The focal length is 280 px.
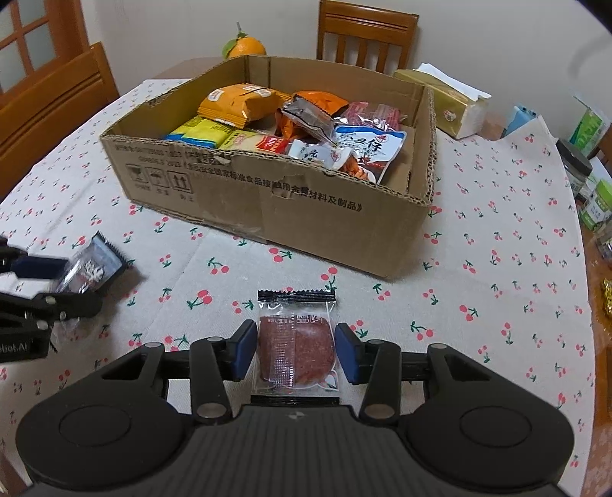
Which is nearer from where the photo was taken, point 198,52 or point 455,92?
point 455,92

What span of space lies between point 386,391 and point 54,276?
22.6 centimetres

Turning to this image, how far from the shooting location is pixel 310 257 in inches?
8.22

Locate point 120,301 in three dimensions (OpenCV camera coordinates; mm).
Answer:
(-132, 29, 183)

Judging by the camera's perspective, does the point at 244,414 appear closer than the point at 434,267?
Yes

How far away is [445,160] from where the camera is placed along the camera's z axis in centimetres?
29.1

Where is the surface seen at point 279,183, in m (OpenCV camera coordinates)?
(-0.009, -0.045, 0.159)

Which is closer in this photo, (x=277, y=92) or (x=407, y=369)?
(x=407, y=369)

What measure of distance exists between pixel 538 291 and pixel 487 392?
0.225 meters

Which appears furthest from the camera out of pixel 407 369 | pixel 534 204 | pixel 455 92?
pixel 455 92

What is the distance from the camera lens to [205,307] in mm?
185

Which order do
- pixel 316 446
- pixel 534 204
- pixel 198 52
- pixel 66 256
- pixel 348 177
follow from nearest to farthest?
pixel 316 446, pixel 348 177, pixel 66 256, pixel 534 204, pixel 198 52

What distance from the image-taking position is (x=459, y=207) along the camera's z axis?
0.246 meters

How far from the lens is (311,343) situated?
0.142 m

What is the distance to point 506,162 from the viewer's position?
313mm

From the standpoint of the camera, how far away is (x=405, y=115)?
30.8 cm

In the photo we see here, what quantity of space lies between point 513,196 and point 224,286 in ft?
1.119

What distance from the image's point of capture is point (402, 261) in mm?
177

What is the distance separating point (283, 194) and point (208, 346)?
0.342 ft

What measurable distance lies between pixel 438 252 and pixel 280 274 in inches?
5.12

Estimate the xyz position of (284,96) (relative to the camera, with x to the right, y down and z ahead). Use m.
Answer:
(-0.012, -0.183, 0.278)

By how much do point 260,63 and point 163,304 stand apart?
1.089 feet

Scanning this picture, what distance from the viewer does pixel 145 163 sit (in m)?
0.183
